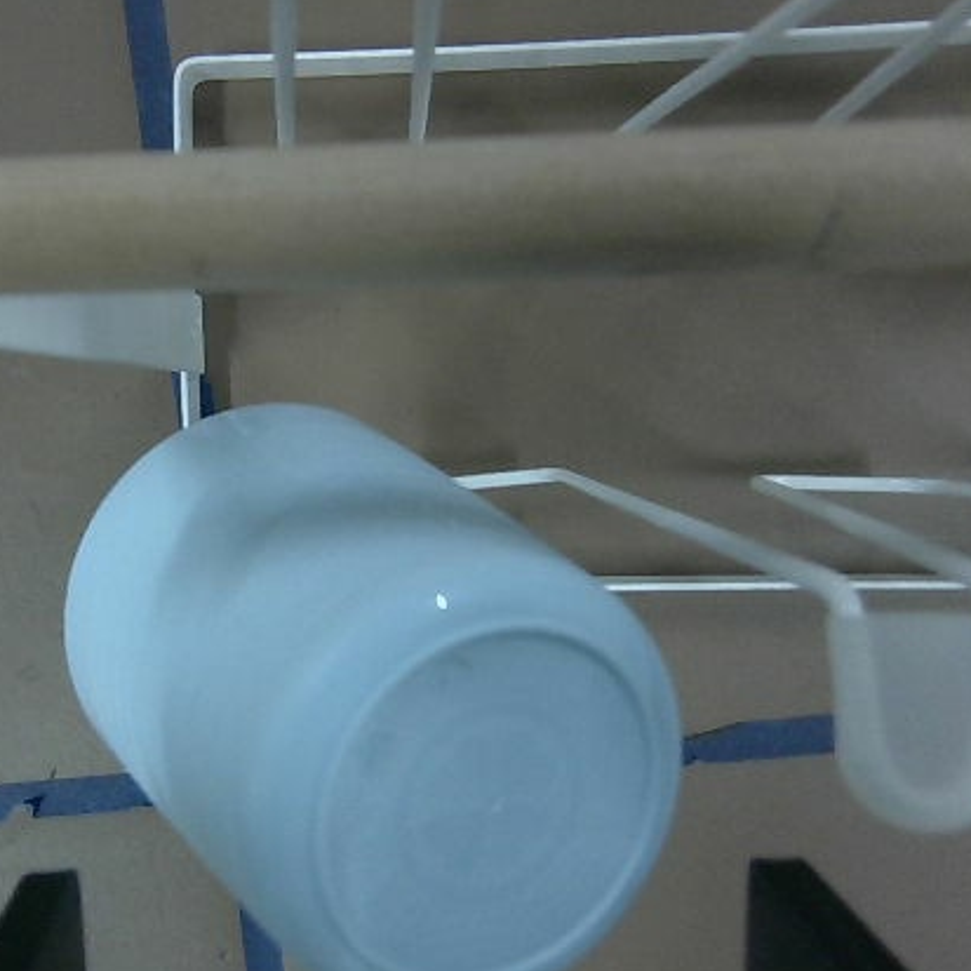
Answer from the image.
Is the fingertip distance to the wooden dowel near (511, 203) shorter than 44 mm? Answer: Nope.
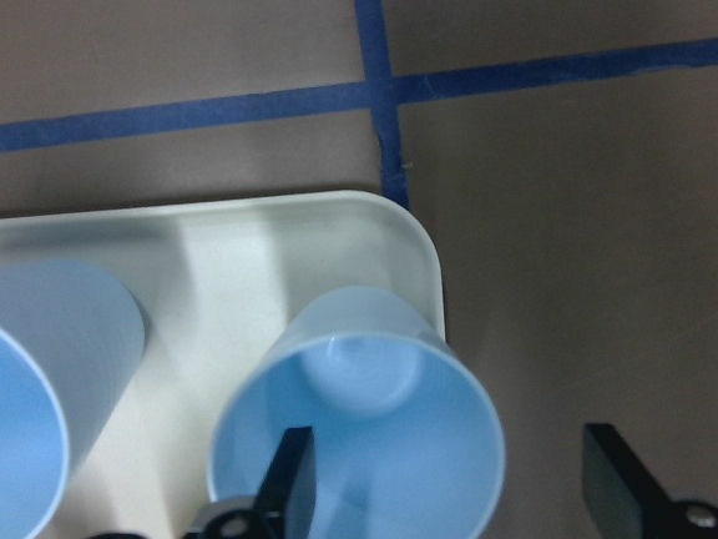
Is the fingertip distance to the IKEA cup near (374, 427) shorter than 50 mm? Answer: Nope.
